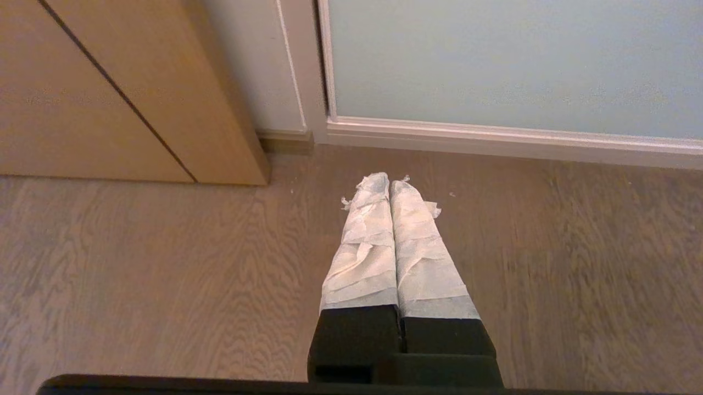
How far apart are pixel (269, 185) and the wood-grain floor seen at (165, 275) in real space, point to point (inches)? Return JSON.
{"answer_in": 11.2}

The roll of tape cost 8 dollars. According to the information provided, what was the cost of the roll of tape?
8 dollars

Compute the norm of the vector from pixel (673, 199) to the light wood cabinet seen at (110, 94). Use inches. Return JSON.
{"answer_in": 44.8}

What's the depth to pixel (555, 184) (inches)? Return JSON.
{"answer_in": 32.2}

Estimate the distance between the camera and pixel (102, 239). Use inches. Return JSON.
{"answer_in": 30.0}

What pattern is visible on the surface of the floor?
Wood grain

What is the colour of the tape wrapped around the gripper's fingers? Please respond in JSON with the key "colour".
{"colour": "white"}

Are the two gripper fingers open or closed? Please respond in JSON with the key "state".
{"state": "closed"}

